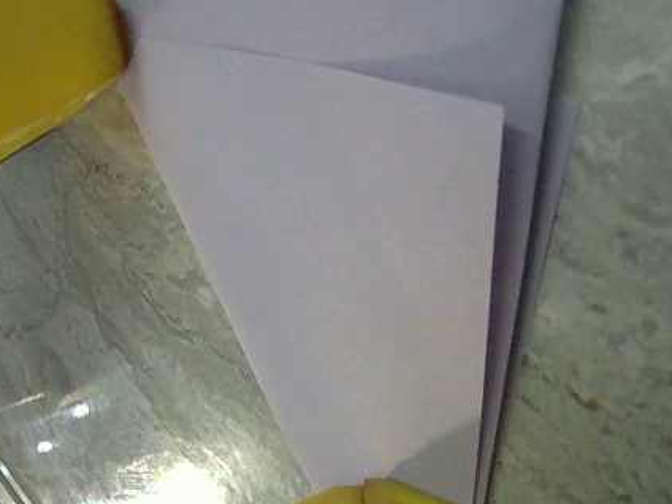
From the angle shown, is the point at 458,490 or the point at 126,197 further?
the point at 126,197

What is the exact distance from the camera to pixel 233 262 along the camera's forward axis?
0.105m

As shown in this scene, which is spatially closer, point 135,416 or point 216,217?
point 216,217

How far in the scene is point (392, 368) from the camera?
0.271 ft

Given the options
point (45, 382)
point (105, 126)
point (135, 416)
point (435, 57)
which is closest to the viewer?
point (435, 57)

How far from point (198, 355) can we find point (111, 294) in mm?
35

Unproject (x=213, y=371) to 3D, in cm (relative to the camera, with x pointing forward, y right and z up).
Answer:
(12.0, -2.4, -2.3)

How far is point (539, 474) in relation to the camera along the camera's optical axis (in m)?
0.071

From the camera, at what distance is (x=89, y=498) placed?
196 mm

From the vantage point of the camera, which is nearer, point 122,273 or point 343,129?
point 343,129

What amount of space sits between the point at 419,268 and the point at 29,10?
0.072m

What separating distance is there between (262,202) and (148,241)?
42mm

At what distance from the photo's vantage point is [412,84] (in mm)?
71

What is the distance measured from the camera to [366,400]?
0.288 ft

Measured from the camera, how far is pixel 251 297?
4.09 inches

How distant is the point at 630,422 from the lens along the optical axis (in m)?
0.061

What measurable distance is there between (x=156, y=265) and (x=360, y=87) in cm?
6.8

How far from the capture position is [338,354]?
0.296ft

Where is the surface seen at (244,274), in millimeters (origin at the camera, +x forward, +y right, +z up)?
(103, -15, -4)

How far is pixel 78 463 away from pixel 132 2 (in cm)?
14.8

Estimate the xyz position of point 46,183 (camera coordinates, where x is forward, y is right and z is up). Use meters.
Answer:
(0.158, -0.072, 0.017)

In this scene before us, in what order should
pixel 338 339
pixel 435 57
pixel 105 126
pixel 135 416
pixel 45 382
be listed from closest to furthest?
pixel 435 57 < pixel 338 339 < pixel 105 126 < pixel 135 416 < pixel 45 382
